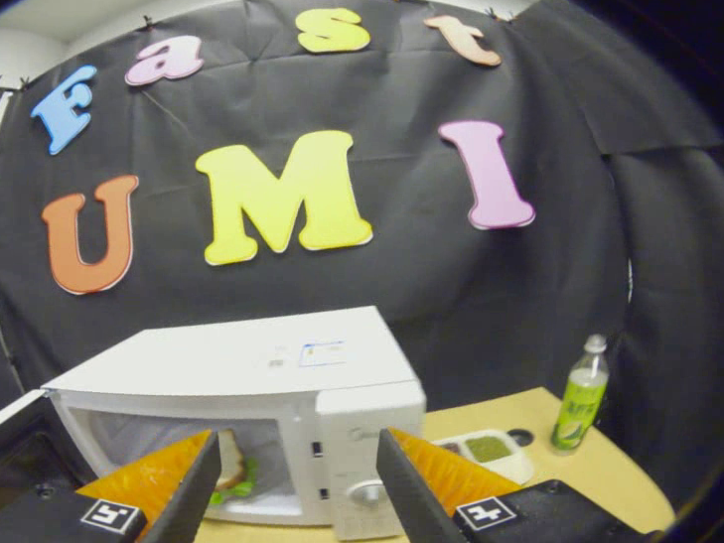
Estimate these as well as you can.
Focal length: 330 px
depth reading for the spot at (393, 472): 10.9 centimetres
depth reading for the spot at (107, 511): 4.0 centimetres
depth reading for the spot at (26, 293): 55.0 centimetres
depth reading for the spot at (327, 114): 66.9 centimetres
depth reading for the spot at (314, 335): 39.6 centimetres
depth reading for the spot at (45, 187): 55.1 centimetres
